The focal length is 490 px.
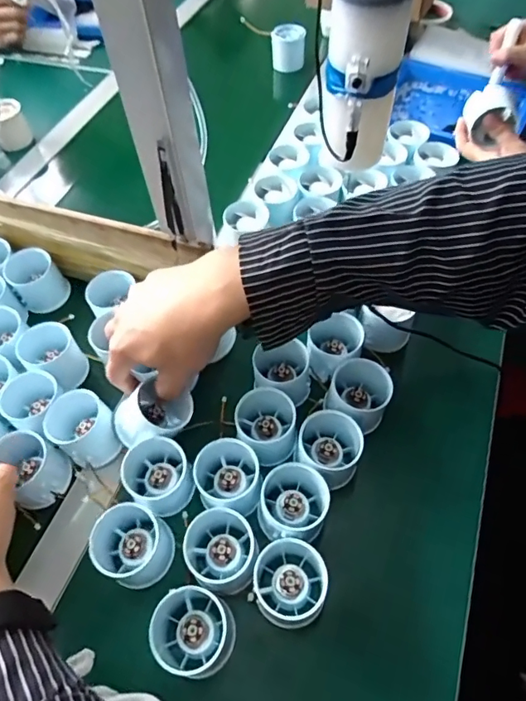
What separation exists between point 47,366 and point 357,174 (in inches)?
15.89

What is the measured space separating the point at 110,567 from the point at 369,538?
243mm

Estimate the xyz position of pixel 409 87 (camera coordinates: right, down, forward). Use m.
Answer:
(0.235, -0.425, 0.772)

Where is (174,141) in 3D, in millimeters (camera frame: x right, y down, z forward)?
(-68, -161, 365)

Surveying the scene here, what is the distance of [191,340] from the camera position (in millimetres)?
348

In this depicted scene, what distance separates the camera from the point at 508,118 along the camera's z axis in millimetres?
562

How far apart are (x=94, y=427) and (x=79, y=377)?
0.08 meters

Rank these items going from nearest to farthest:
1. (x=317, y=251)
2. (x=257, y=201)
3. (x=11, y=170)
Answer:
(x=317, y=251) < (x=257, y=201) < (x=11, y=170)

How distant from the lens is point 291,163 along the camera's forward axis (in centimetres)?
60.7

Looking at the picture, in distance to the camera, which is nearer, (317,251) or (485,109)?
(317,251)

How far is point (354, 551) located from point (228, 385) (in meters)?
0.20

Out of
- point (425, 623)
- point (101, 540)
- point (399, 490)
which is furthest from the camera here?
point (399, 490)

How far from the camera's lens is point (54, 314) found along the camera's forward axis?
22.27 inches

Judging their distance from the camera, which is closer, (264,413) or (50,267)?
(264,413)

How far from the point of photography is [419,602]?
1.468 ft

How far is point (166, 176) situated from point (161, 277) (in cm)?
8.0

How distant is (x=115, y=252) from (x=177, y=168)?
0.15 m

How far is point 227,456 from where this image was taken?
0.43 m

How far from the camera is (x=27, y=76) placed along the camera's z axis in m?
0.95

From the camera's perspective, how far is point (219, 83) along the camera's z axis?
54.02 inches

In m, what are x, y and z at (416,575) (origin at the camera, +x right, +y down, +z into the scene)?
(0.141, 0.207, 0.459)

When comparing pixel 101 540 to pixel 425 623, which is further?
pixel 425 623

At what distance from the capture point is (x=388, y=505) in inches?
19.32
